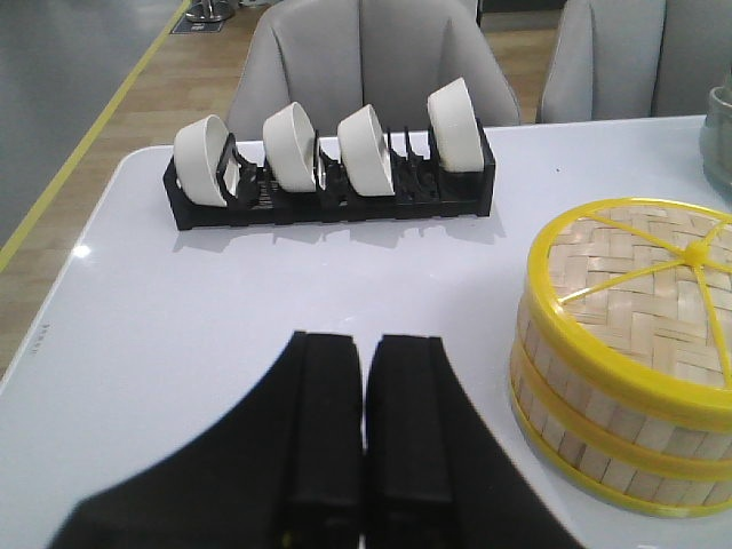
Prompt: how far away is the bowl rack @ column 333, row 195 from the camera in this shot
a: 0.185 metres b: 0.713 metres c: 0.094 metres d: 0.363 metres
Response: b: 0.713 metres

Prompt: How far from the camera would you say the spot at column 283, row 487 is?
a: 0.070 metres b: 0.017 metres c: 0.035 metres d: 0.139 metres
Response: a: 0.070 metres

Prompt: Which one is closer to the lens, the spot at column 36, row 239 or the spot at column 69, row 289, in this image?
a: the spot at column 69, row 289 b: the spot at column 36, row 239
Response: a: the spot at column 69, row 289

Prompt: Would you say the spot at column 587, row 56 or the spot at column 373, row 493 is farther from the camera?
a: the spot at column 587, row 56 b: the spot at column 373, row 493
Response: a: the spot at column 587, row 56

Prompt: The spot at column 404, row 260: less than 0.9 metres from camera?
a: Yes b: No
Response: a: Yes

